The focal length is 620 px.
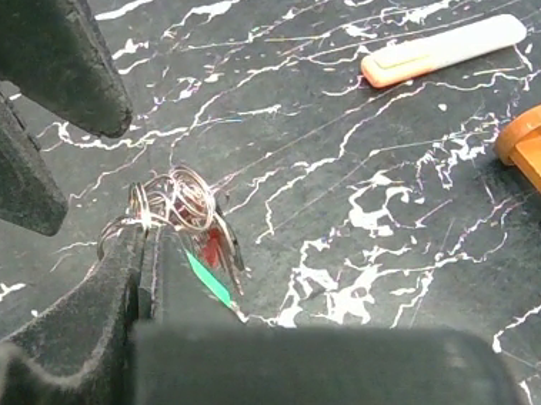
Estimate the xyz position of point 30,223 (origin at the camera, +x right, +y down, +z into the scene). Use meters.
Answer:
(-0.057, 0.005, 0.141)

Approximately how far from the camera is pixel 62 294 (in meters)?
0.310

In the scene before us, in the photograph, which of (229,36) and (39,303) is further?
(229,36)

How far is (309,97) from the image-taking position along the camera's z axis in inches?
15.72

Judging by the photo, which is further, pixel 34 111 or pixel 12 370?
pixel 34 111

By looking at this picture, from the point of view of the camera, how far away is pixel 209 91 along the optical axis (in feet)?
1.289

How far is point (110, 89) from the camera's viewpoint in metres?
0.168

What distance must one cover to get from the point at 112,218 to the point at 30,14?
0.625 ft

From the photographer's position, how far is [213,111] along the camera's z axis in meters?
0.384

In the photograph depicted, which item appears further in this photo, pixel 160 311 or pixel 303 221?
pixel 303 221

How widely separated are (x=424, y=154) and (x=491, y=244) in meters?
0.065

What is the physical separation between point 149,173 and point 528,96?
0.814ft

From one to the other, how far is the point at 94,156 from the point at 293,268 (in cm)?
13.3

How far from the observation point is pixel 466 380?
0.114 ft

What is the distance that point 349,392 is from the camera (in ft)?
0.109

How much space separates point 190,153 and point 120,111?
19.2 cm

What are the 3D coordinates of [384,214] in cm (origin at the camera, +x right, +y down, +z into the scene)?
(6.2, 0.6, 35.7)

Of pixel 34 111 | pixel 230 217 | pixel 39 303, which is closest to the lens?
pixel 39 303

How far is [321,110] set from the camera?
394 millimetres

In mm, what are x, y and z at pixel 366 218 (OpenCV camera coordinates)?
(51, 8, 355)

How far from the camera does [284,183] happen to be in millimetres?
362

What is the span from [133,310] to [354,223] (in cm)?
26.7

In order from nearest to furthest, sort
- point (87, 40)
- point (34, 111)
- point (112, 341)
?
point (112, 341), point (87, 40), point (34, 111)
